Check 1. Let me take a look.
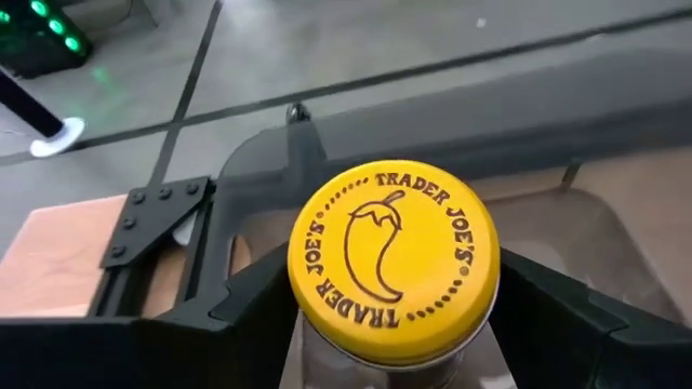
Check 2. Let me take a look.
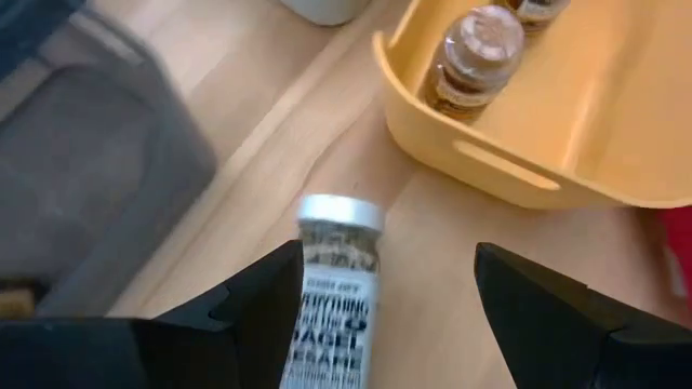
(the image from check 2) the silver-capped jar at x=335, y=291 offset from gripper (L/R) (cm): left by 1.6
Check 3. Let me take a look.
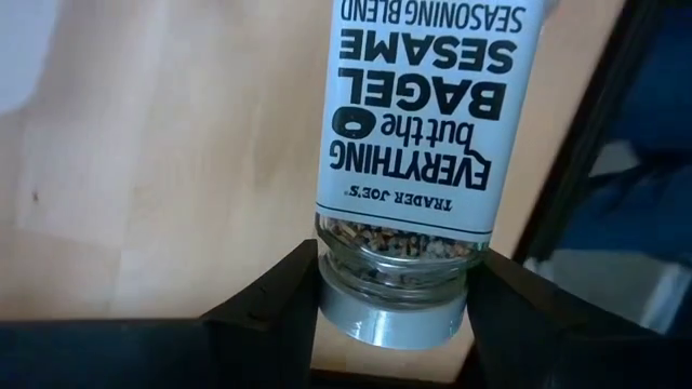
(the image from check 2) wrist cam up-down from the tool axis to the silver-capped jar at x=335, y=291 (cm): down by 3.2
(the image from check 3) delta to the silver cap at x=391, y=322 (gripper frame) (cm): right by 0.1, down by 0.3, back by 2.6
